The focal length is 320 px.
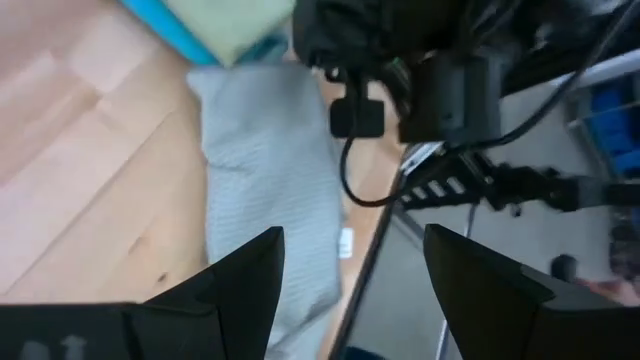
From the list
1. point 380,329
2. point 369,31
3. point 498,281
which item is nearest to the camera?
point 498,281

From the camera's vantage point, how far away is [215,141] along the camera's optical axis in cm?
30.2

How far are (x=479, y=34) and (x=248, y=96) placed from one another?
0.210 metres

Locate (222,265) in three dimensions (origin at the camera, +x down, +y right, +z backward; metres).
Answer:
(0.019, -0.023, -0.075)

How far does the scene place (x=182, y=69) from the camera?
0.987 feet

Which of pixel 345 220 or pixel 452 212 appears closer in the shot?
pixel 345 220

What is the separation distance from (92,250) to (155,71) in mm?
158

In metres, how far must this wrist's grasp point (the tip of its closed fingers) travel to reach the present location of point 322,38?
0.206

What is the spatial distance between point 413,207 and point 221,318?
0.708 meters

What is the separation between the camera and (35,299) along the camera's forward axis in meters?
0.213

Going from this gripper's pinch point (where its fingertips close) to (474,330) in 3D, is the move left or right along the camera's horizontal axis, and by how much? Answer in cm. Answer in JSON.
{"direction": "right", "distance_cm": 2.6}

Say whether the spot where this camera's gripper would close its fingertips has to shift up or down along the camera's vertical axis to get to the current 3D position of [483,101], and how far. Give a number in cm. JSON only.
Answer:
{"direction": "up", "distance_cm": 7.6}

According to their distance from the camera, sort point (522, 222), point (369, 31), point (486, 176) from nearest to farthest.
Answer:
1. point (369, 31)
2. point (486, 176)
3. point (522, 222)

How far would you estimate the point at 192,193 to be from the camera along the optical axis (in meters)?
0.288

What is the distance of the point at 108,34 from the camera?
26.6 cm

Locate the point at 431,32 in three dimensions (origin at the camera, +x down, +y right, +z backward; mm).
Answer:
(-110, 79, -234)

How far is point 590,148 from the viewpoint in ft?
14.097

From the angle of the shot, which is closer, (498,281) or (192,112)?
(498,281)

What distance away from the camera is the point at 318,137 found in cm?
37.4

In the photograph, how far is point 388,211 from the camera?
451 millimetres

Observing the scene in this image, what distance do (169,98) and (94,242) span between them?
0.134 m

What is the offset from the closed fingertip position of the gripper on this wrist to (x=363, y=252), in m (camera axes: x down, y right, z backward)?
(0.068, 0.041, -0.298)

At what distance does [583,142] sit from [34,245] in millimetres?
5682

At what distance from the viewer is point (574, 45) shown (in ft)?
1.188

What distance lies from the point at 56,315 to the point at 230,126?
292 millimetres

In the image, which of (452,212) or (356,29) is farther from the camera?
(452,212)

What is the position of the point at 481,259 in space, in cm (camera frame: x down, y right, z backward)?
(1.8, 3.8, -7.7)
